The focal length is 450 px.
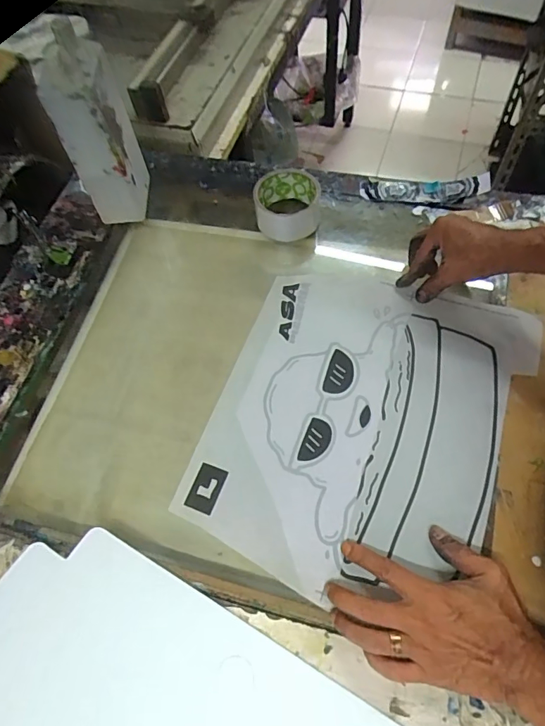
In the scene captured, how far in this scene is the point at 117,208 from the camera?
0.600m

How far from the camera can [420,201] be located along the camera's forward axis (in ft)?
2.028

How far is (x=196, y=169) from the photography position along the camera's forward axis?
0.669 m

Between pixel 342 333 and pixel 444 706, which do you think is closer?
pixel 444 706

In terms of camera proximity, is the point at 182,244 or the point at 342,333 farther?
the point at 182,244

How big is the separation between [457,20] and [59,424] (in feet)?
7.536

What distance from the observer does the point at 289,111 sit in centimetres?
145.3

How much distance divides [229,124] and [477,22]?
171.1 centimetres

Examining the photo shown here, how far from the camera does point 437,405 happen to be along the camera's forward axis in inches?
19.35

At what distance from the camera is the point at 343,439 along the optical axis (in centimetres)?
47.7

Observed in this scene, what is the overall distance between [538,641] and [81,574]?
39.3 cm

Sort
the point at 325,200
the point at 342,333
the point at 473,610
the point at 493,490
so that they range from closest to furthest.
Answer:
the point at 473,610
the point at 493,490
the point at 342,333
the point at 325,200

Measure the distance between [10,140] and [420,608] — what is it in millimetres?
918

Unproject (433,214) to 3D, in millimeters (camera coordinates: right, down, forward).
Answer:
(219, -202, 610)

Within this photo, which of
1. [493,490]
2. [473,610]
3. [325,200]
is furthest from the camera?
[325,200]

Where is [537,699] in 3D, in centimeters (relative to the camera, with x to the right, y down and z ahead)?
(19.4, 24.6, 32.7)

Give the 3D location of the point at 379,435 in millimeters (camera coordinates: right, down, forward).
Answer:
(114, 78, 477)

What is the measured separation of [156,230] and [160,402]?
271 mm

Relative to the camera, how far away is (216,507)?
45.0 cm

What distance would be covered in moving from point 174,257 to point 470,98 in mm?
1903

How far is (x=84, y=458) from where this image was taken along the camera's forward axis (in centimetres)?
50.8

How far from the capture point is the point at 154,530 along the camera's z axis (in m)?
0.476
